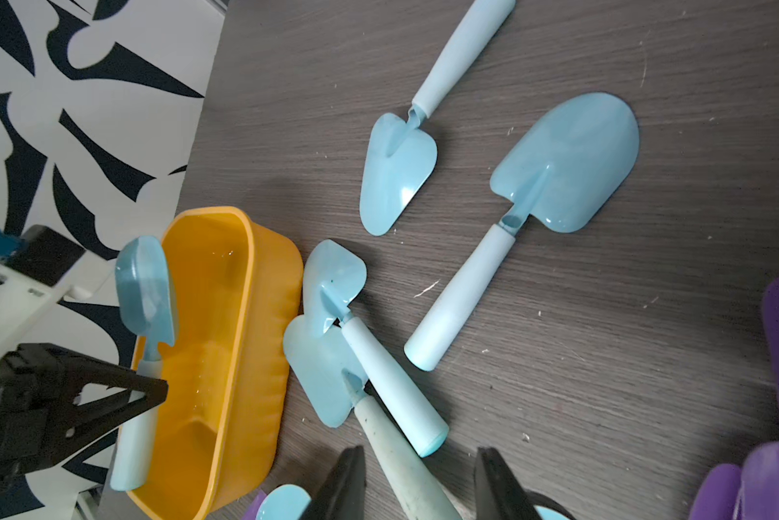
fingertip proximity the blue shovel located at [567, 164] or the pale shovel handle located at [421, 423]: The pale shovel handle
